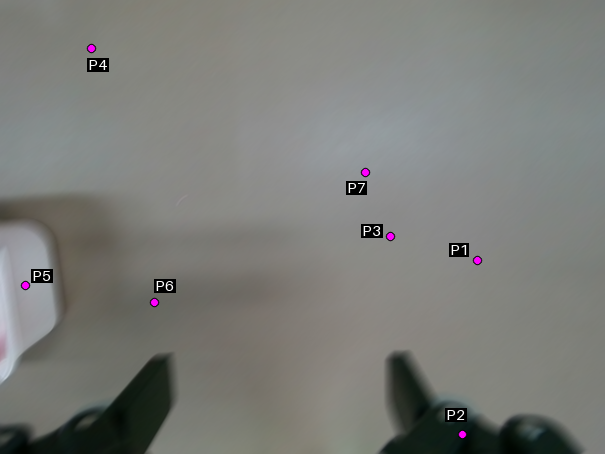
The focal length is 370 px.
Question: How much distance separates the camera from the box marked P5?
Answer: It's 0.519 m away.

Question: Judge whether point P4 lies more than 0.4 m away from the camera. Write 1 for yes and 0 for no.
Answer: 1

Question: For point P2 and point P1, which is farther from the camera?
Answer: It would be point P1.

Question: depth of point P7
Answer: The camera is 0.587 m from point P7.

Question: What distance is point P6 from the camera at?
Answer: Around 0.619 m.

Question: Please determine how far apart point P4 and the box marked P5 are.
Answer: I get 0.368 m.

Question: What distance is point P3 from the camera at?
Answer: 0.602 m from the camera.

